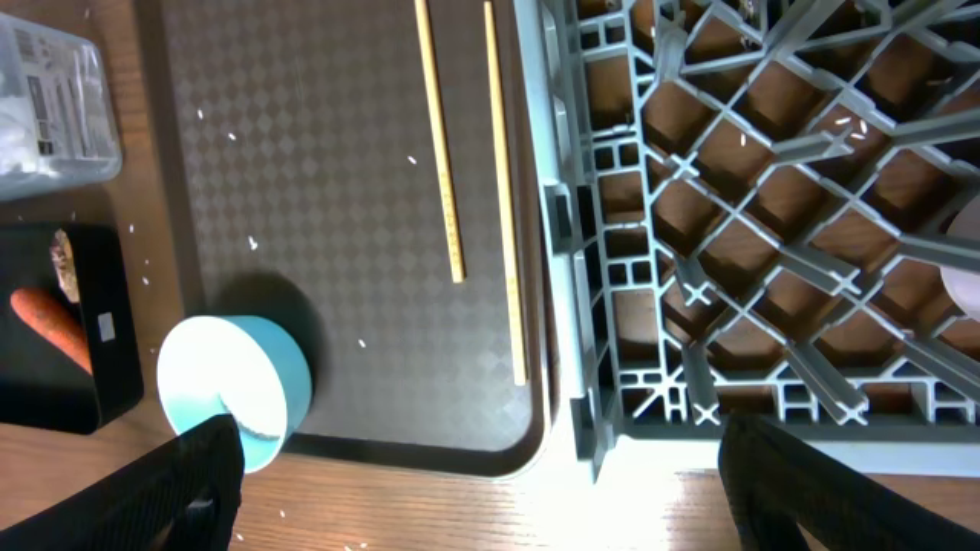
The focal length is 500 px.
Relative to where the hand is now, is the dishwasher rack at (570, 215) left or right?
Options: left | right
right
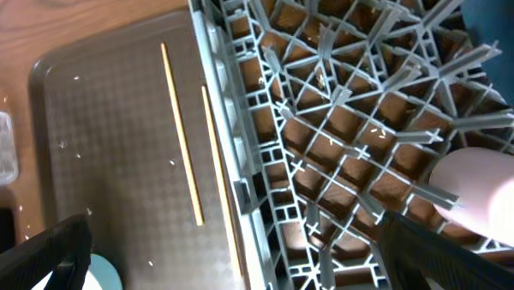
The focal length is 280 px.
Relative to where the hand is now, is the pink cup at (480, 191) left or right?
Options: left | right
right
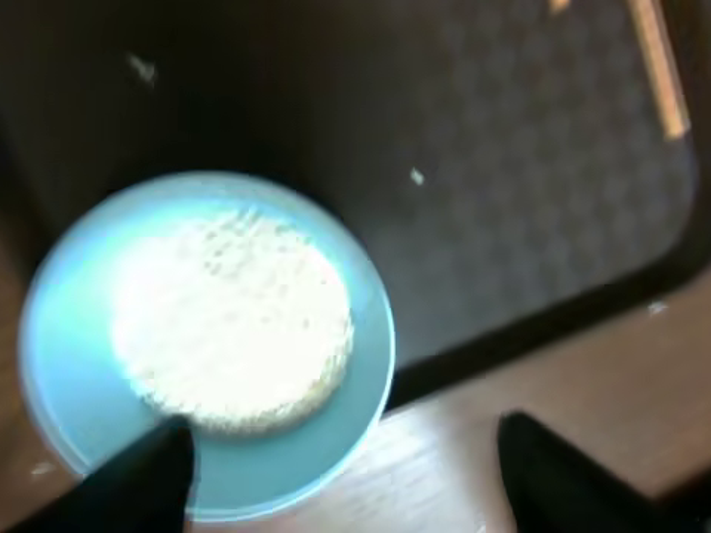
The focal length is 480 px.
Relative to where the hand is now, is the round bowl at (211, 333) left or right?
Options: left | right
left
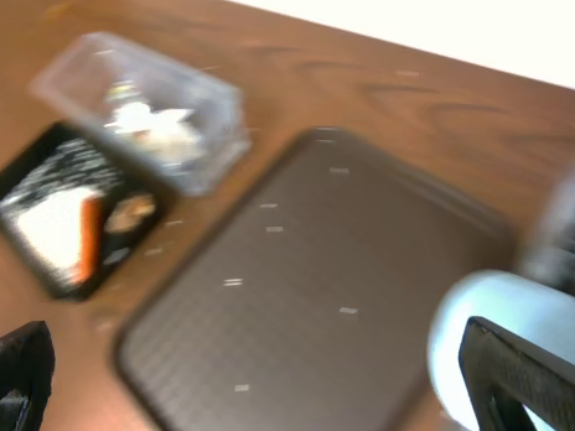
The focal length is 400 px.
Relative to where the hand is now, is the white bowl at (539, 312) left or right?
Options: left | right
right
